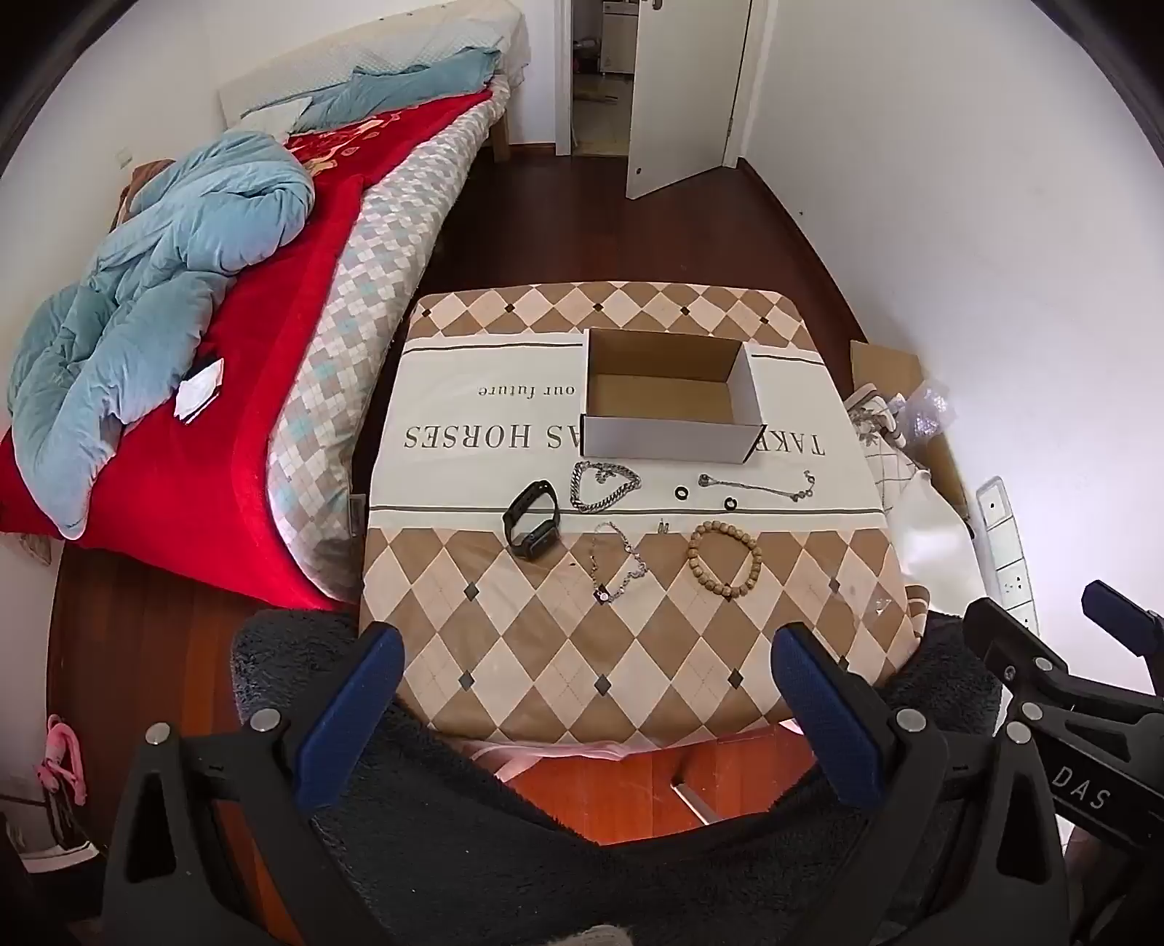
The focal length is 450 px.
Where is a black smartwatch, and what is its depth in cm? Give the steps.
Position in the image: (535, 543)
Edges: (514, 502), (556, 541)
Span in pixels = sqrt((556 - 514)**2 + (541 - 502)**2) = 57 px
Real span ~ 5.6 cm
Distance = focal length * real span / span in pixels = 450 * 5.6 / 57 = 44.2 cm
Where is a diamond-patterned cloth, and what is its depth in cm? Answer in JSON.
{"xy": [515, 655], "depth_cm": 37.0}
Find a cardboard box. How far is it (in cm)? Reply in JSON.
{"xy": [891, 369], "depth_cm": 83.6}
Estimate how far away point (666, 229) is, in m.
1.438
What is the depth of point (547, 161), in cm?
174.5
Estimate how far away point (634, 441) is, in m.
0.436
